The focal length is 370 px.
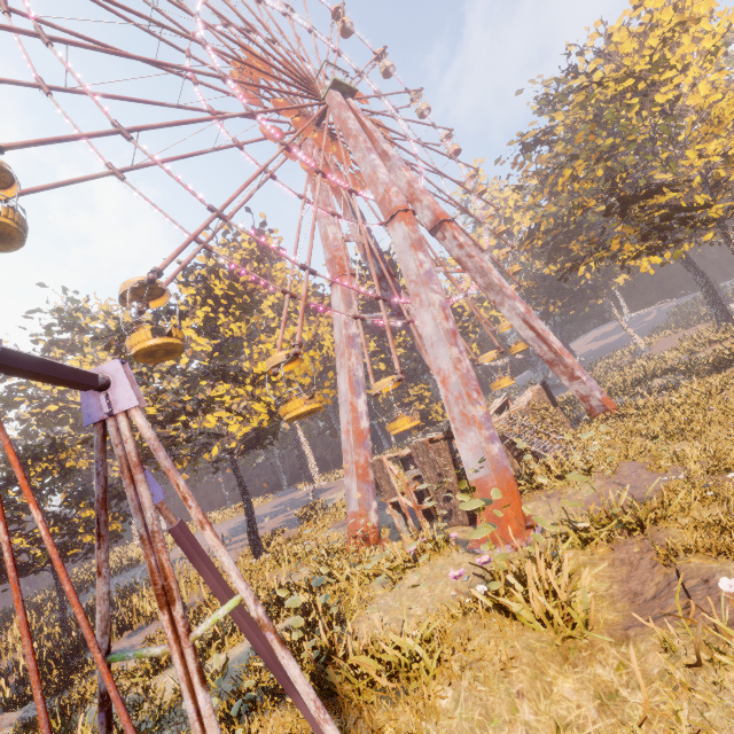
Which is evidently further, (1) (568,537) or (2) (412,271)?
(2) (412,271)

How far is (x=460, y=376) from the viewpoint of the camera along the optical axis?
1487 centimetres

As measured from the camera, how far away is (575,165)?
22.7 meters

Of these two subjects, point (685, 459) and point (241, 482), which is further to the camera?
point (241, 482)

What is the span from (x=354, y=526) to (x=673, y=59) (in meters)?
26.7

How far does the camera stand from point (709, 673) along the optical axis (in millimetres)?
4738

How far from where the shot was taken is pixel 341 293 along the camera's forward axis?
918 inches

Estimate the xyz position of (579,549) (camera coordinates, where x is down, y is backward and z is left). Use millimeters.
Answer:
(4474, -8977, -5204)

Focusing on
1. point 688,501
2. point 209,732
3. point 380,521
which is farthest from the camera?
point 380,521

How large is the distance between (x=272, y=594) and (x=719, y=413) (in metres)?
20.8

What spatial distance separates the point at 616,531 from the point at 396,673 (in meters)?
6.29

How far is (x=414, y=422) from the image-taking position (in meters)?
17.4

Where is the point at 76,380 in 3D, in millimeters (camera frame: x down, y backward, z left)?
(90, -2516, 1993)

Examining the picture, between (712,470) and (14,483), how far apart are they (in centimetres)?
3287

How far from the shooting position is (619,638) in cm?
607

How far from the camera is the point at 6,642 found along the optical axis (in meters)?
23.3

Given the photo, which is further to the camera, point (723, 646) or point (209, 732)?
point (723, 646)

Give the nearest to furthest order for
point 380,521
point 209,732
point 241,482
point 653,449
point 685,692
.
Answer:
point 209,732 < point 685,692 < point 653,449 < point 380,521 < point 241,482

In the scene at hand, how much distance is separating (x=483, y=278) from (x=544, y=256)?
48395 mm

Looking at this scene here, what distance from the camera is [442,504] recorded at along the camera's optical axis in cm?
1543

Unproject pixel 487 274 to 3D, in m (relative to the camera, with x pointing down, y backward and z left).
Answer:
(-5.71, -22.69, -7.48)

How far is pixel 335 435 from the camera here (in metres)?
78.6

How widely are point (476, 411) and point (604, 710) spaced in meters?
9.51
